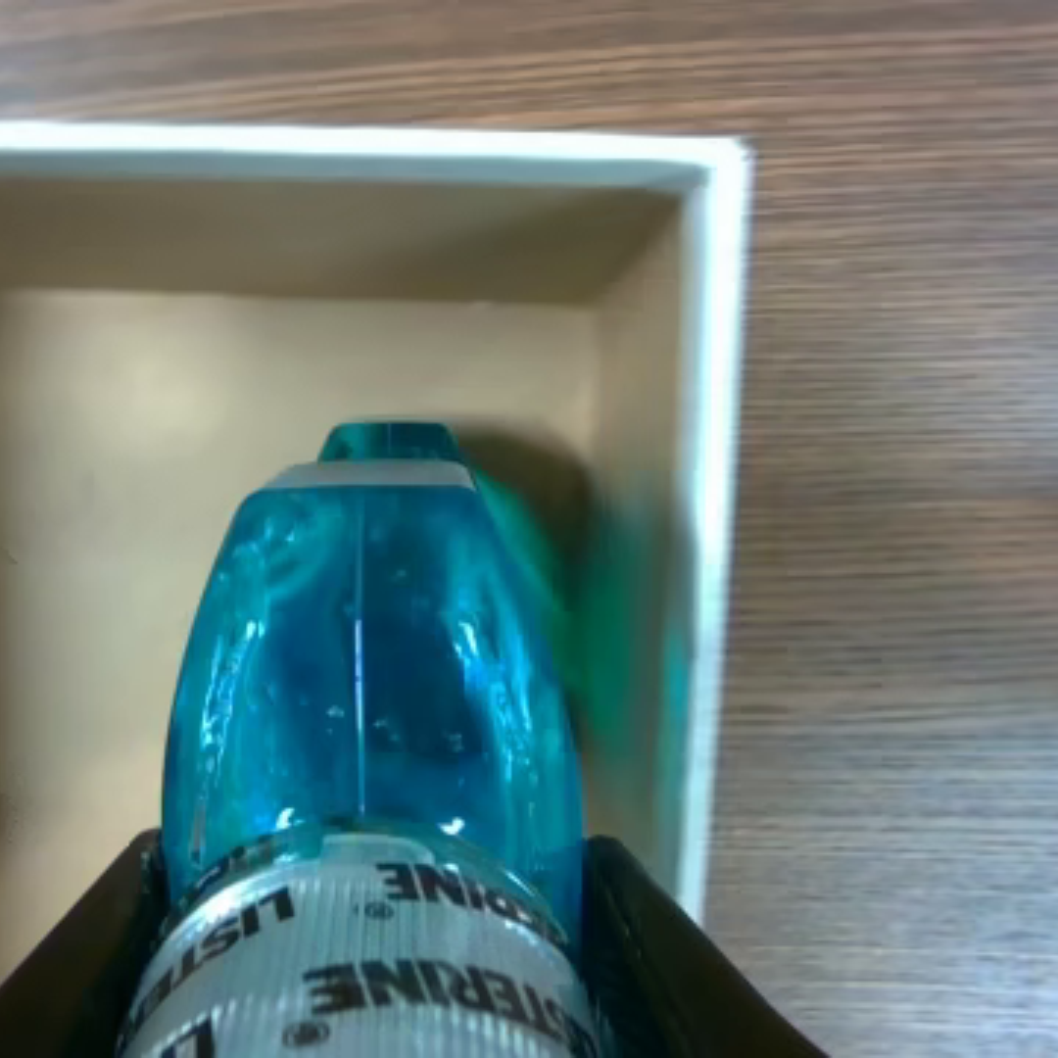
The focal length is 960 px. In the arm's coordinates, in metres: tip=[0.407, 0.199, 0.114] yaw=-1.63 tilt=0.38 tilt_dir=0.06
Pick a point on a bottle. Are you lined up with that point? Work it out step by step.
Bottle: at (368, 759)
Where the gripper would land: (430, 651)
Gap right in the picture ≈ -0.002 m
Gap up in the picture ≈ 0.016 m, after correcting for the viewing angle (in raw pixels, the point is below the landing spot)
Picture right, in the arm's axes = (cos(yaw), sin(yaw)) = (cos(-1.63), sin(-1.63)) = (-0.059, -0.998)
Picture up, in the arm's axes = (-sin(yaw), cos(yaw)) = (0.998, -0.059)
Move = gap right × picture right + gap up × picture up = -0.002 × (-0.059, -0.998) + 0.016 × (0.998, -0.059) = (0.016, 0.001) m
Target = tip + move = (0.407, 0.199) + (0.016, 0.001) = (0.423, 0.200) m
Length of the move = √(0.016² + 0.001²) = 0.016 m
Lined up (within 0.02 m)? 0.016 < 0.02, so yes
